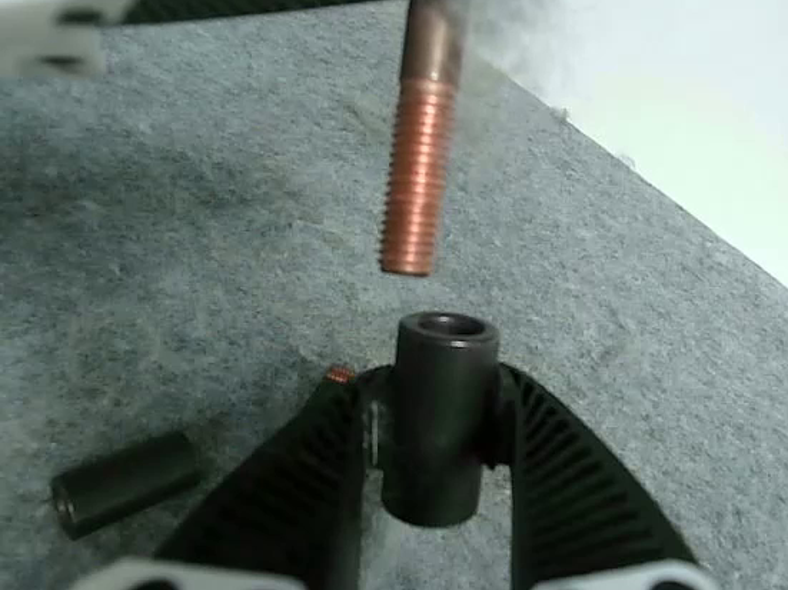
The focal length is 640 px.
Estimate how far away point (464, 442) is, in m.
0.120
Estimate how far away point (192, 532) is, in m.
0.080
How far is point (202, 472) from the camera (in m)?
0.200
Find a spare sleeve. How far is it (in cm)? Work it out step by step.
Position in the image: (126, 482)
Edge pixels: (114, 453), (139, 512)
Size in pixels = sqrt((139 - 114)^2 + (512 - 453)^2) = 64 px
True size ≈ 1.9 cm
Depth = focal length * true size / size in pixels = 640 * 1.9 / 64 = 19.0 cm
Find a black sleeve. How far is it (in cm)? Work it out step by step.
Position in the image: (445, 347)
Edge pixels: (416, 525), (452, 312)
Size in pixels = sqrt((452 - 416)^2 + (525 - 312)^2) = 216 px
True size ≈ 4.1 cm
Depth = focal length * true size / size in pixels = 640 * 4.1 / 216 = 12.1 cm
